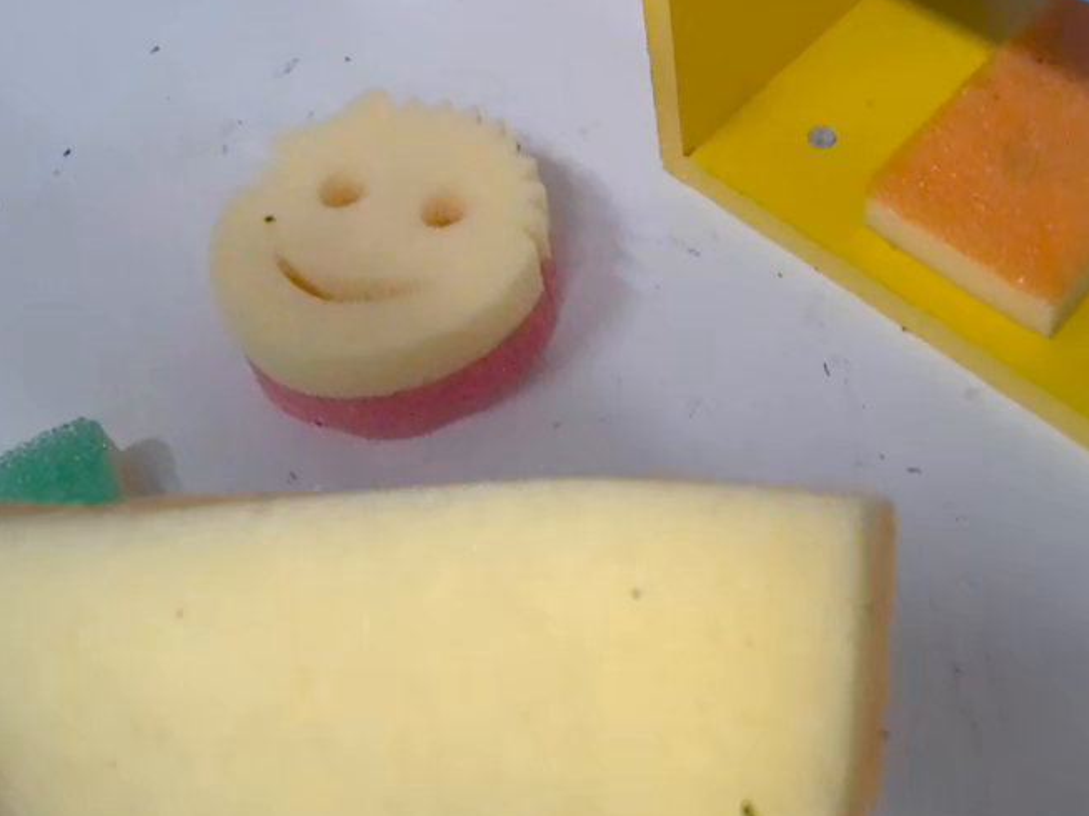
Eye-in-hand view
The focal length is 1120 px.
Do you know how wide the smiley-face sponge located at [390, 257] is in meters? The smiley-face sponge located at [390, 257]: about 0.100 m.
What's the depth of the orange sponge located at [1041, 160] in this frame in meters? It's roughly 0.344 m from the lens.
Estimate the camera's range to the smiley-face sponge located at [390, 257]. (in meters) Roughly 0.331 m.
